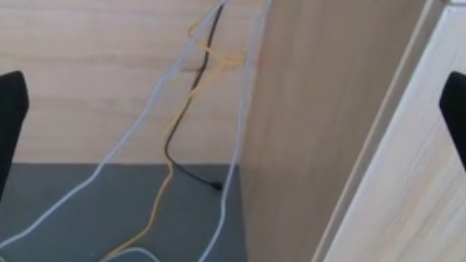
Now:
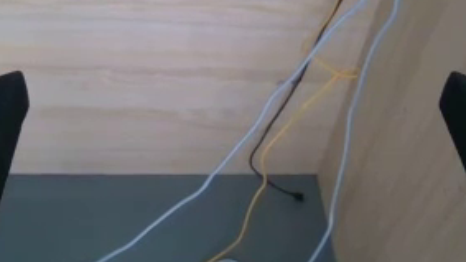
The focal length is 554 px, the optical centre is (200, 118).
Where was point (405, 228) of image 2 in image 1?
[281, 214]
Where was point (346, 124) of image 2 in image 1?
[253, 113]
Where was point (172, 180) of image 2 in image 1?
[91, 169]
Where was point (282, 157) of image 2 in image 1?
[200, 147]
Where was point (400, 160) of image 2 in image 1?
[279, 147]
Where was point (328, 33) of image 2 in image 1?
[224, 21]
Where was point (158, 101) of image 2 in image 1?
[66, 89]
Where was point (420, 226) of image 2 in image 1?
[289, 212]
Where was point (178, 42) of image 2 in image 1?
[75, 29]
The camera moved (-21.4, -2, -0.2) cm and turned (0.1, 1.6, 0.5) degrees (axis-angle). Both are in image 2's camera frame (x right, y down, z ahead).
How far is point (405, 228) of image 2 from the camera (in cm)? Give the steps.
In image 1: (281, 214)
Lens distortion: small
Without the rotation = (281, 214) rotated by (-0.1, -1.6, -0.5) degrees = (266, 214)
Shift in x = 266 - 405 = -139 px
Pixels from centre = 266 - 200 = 66 px
Depth = (focal length * move right - pixels from centre * move ahead) / shift = (554 * (-21.4) - 66 * (-0.2)) / (-139) = (-11855.6 - (-13.2)) / (-139) = -11842.4 / (-139) = 85.2 cm
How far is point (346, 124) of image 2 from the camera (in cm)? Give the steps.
In image 1: (253, 113)
Lens distortion: small
Without the rotation = (253, 113) rotated by (-0.1, -1.6, -0.5) degrees = (237, 114)
Shift in x = 237 - 346 = -109 px
Pixels from centre = 237 - 200 = 37 px
Depth = (focal length * move right - pixels from centre * move ahead) / shift = (554 * (-21.4) - 37 * (-0.2)) / (-109) = (-11855.6 - (-7.4)) / (-109) = -11848.2 / (-109) = 108.7 cm
